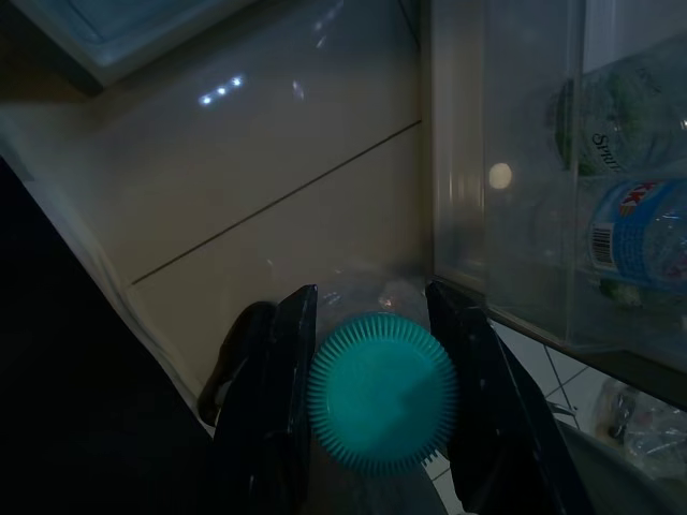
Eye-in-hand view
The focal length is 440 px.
closer to viewer the pale floor at pixel [269, 182] vs the teal ribbed cap at pixel [381, 393]	The teal ribbed cap.
camera range to point [340, 144]	26.3 inches.
farther of point [315, 271] and point [583, 47]	Point [315, 271].
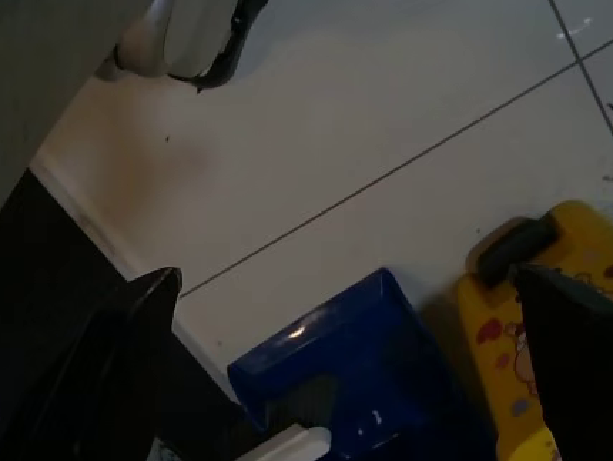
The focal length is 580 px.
closer to viewer point [452, 94] vs the blue box at pixel [361, 396]	Point [452, 94].
camera range to point [96, 193]	27.2 inches.
farther of point [278, 169] and point [156, 56]	Point [278, 169].
